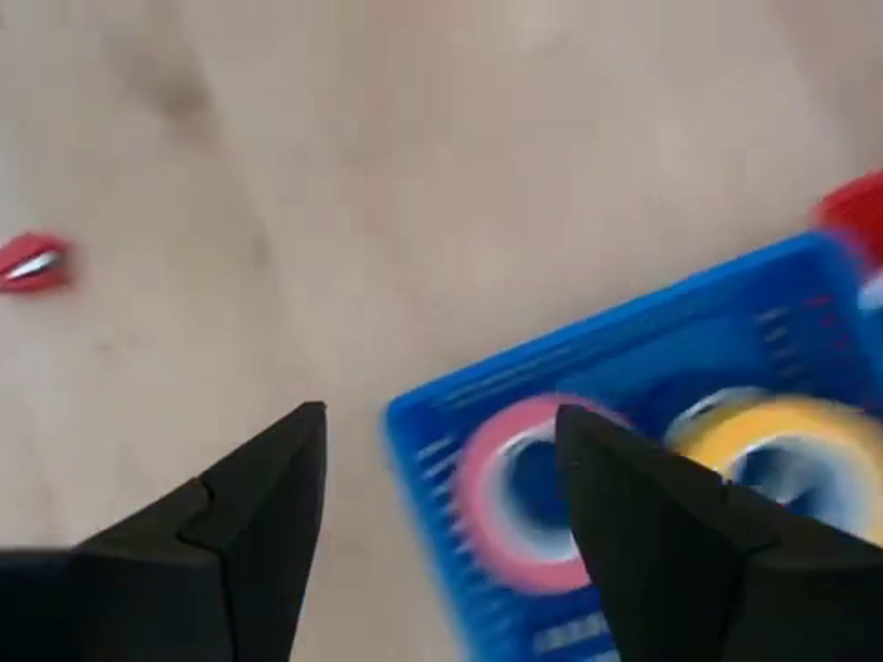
**Question:** Drawing a vertical line through the yellow tape roll at (801, 458), how many of the pink tape roll at (514, 488) and the yellow tape roll at (801, 458) lie strictly to its right in the picture: none or one?
**Answer:** None

**Question:** Suppose a hand presses on the camera-view left side of the yellow tape roll at (801, 458) and shoves it sideways; will the yellow tape roll at (801, 458) go away from the gripper or toward the gripper?
**Answer:** Away from the gripper

